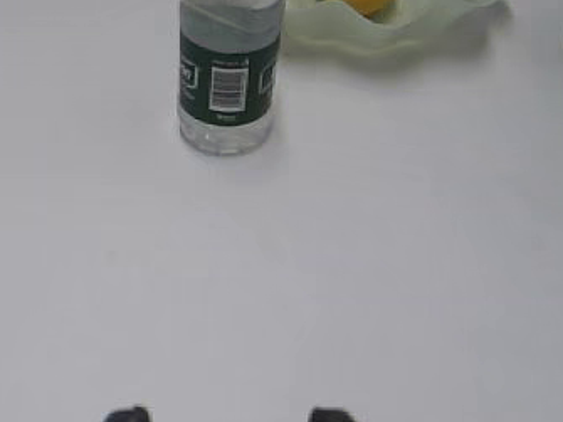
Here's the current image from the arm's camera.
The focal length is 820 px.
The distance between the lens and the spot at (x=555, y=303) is 45 centimeters.
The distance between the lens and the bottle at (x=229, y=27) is 45 centimeters.
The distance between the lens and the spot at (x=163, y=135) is 51 centimeters.
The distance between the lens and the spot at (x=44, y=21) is 59 centimeters.
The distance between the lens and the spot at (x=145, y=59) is 57 centimeters.
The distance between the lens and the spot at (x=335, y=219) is 48 centimeters.
